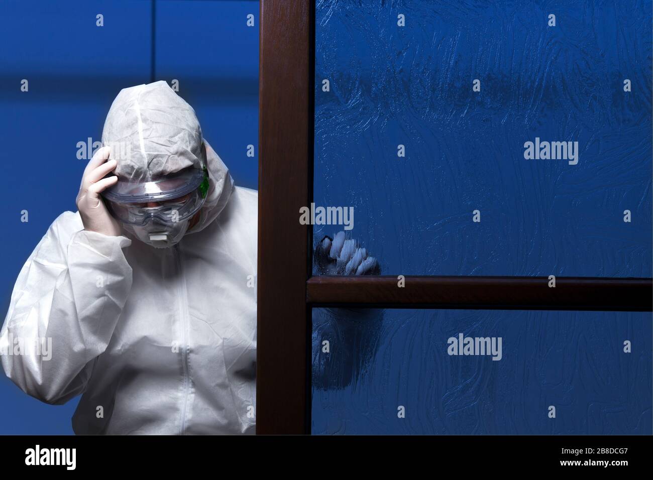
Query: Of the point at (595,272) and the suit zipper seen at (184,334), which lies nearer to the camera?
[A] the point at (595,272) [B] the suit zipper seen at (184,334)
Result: A
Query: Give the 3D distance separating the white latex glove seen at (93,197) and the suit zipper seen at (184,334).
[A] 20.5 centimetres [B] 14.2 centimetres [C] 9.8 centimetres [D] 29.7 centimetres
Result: D
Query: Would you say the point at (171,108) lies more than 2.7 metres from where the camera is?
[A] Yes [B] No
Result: B
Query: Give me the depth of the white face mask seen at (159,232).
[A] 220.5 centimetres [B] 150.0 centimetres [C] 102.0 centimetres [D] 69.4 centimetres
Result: B
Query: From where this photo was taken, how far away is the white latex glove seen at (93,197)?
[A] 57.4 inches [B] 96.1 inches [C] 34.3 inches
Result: A
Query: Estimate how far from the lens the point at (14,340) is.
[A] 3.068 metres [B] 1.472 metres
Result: B
